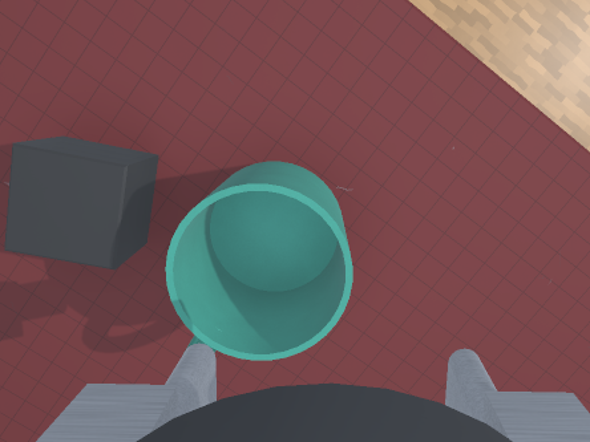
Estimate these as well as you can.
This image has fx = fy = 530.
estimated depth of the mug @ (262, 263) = 31 cm
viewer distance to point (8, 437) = 34 cm
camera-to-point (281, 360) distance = 32 cm
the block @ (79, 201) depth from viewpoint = 25 cm
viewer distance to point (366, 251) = 31 cm
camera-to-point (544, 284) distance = 31 cm
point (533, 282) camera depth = 31 cm
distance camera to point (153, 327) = 32 cm
